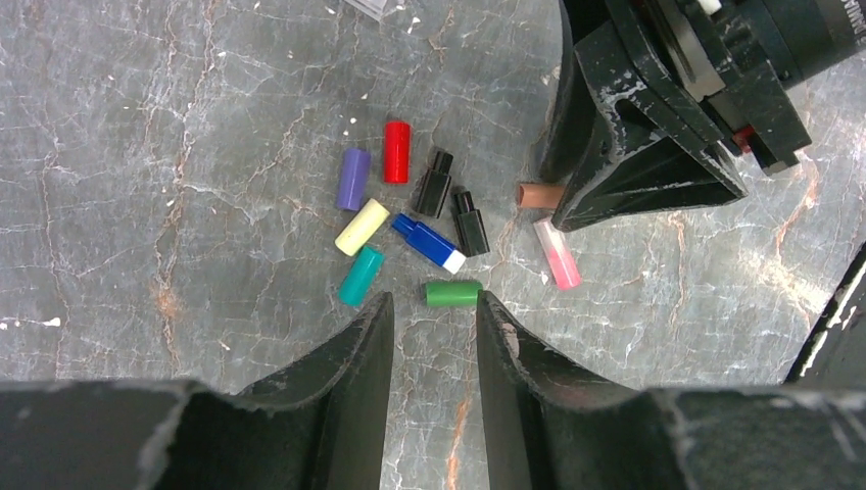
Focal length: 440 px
Question: Could you tell me how far to the left or right the green cap at x=455, y=293 is from the fingers, in millimeters?
Answer: right 11 mm

Question: Let me know the depth of the pink cap at x=567, y=276. Measure in millimeters.
Answer: 236 mm

Question: how far in front of the tool tip is the green cap at x=455, y=293, along the approach
Measure in millimeters.
Answer: 46 mm

Question: Where's the pink cap at x=567, y=276 relative to the claw, left or right?
Answer: right

Question: What distance along the pointing axis separates the jaws from the black cap at x=467, y=214, in millimeters?
Answer: 75 mm

Question: Please estimate the fingertips' distance from the brown cap at x=539, y=196. Measure in millimeters.
Answer: 107 mm

Question: The black cap at x=467, y=214, relative to the gripper: left side or right side?
Answer: right

